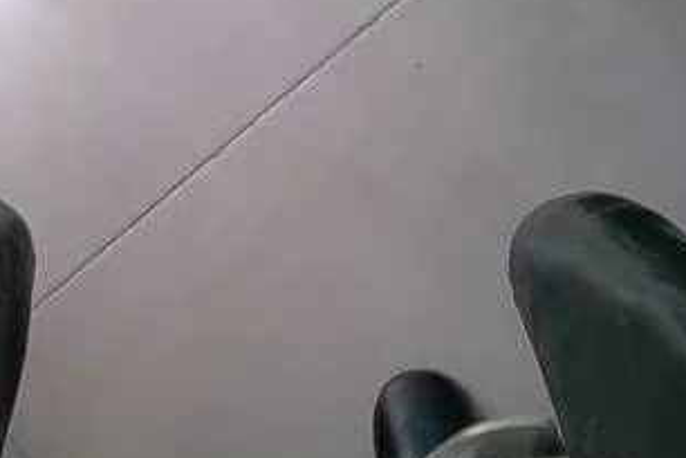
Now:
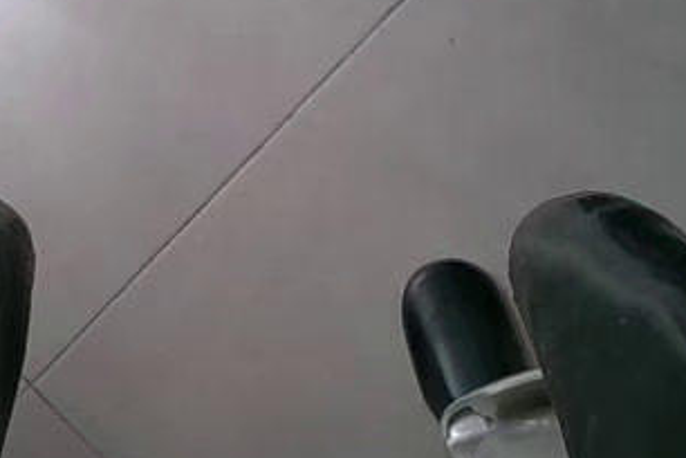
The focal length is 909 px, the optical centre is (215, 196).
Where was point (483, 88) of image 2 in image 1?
[444, 116]
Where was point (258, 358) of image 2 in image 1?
[195, 364]
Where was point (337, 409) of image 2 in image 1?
[269, 423]
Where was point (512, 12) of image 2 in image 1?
[480, 44]
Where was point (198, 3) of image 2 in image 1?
[171, 0]
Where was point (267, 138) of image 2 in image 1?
[227, 143]
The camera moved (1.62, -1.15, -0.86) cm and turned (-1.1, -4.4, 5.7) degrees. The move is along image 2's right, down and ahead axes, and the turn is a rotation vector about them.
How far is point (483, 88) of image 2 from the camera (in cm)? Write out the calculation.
In image 1: (444, 116)
Lens distortion: small
Corrected for the turn = (444, 116) rotated by (1.1, 4.4, -5.7) degrees = (510, 70)
Parallax in x = 510 − 483 = 27 px
Pixels from centre = 510 − 215 = 295 px
Depth = (focal length × move right − pixels from centre × move ahead) ÷ parallax = (909 × 1.62 − 295 × (-0.86)) ÷ 27 = (1472.58 − (-253.7)) ÷ 27 = 1726.28 ÷ 27 = 63.9 cm
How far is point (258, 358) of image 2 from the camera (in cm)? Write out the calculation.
In image 1: (195, 364)
Lens distortion: small
Corrected for the turn = (195, 364) rotated by (1.1, 4.4, -5.7) degrees = (281, 344)
Parallax in x = 281 − 258 = 23 px
Pixels from centre = 281 − 215 = 66 px
Depth = (focal length × move right − pixels from centre × move ahead) ÷ parallax = (909 × 1.62 − 66 × (-0.86)) ÷ 23 = (1472.58 − (-56.76)) ÷ 23 = 1529.34 ÷ 23 = 66.5 cm
